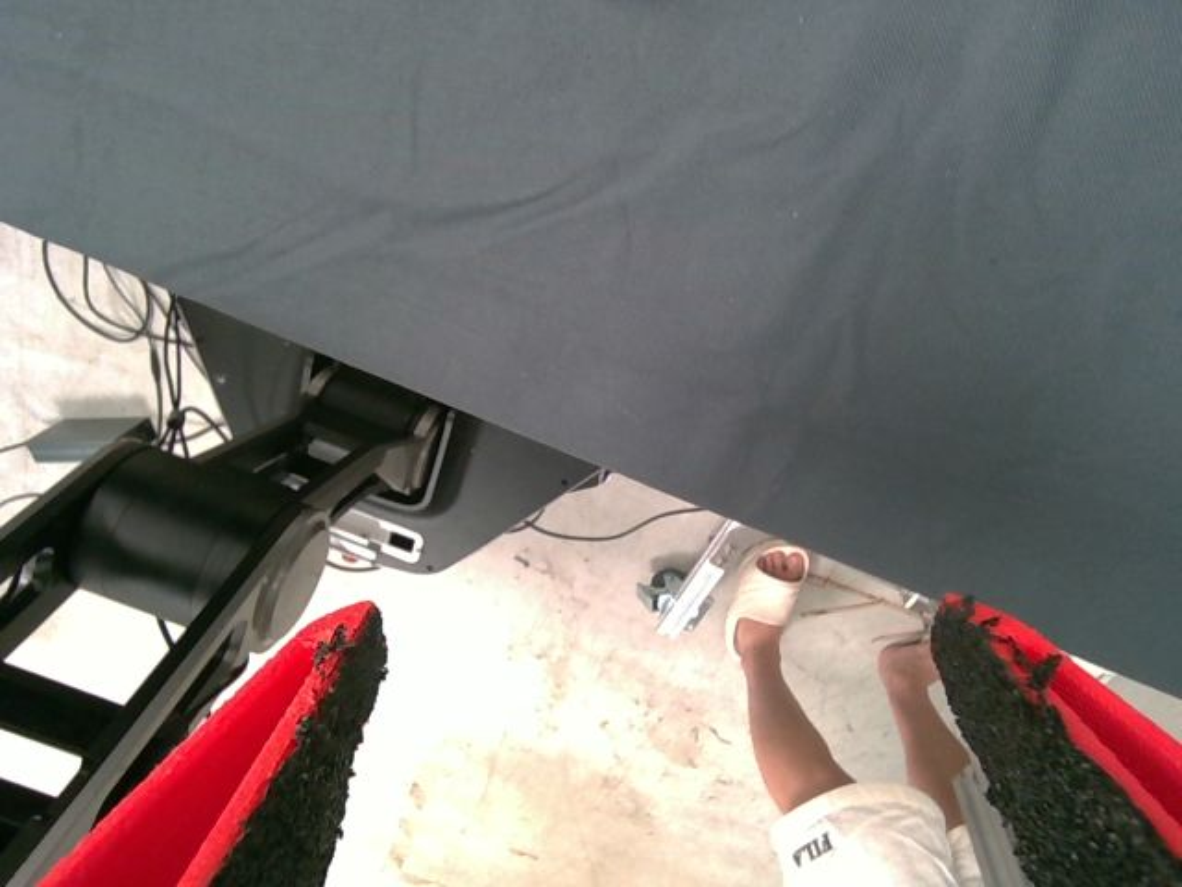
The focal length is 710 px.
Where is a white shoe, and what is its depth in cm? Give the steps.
Position in the image: (769, 599)
Edges: (737, 590), (789, 612)
Span in pixels = √((789 - 737)² + (612 - 590)²) = 56 px
Real span ≈ 9.8 cm
Depth = focal length · real span / span in pixels = 710 · 9.8 / 56 = 124.3 cm
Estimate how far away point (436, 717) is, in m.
1.75
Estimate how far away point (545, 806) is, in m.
1.85
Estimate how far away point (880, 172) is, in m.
0.23
